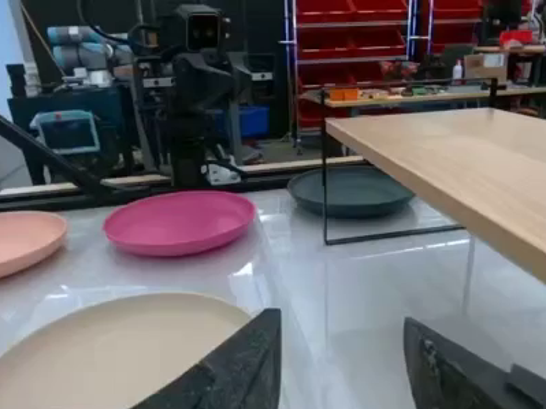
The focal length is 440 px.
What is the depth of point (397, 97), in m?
2.948
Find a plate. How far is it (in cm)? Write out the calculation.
Location: (174, 225)
Edge pixels: (104, 230), (254, 217)
Size in the image = √((254 - 104)² + (230 - 217)²) = 151 px
Physical size ≈ 18.6 cm
Depth = focal length × physical size / size in the image = 440 × 18.6 / 151 = 54.2 cm
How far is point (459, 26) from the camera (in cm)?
395.4
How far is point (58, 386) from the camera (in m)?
0.328
